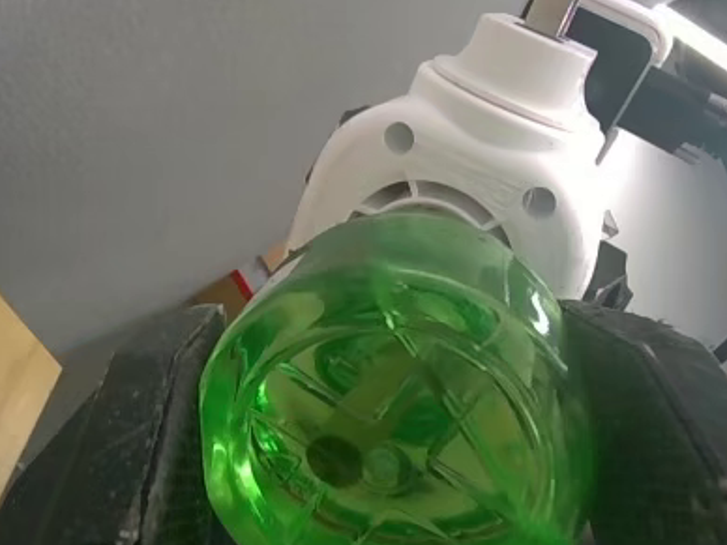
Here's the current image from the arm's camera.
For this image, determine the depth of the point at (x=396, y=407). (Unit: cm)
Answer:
Somewhere near 8.2 cm.
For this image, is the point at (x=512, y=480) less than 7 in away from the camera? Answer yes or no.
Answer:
yes
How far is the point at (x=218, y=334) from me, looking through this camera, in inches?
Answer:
Depth: 3.6 in.
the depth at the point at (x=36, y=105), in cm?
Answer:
Approximately 72.3 cm.
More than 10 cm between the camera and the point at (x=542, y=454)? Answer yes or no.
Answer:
no
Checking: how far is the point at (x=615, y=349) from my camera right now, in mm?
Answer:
Maybe 81 mm.
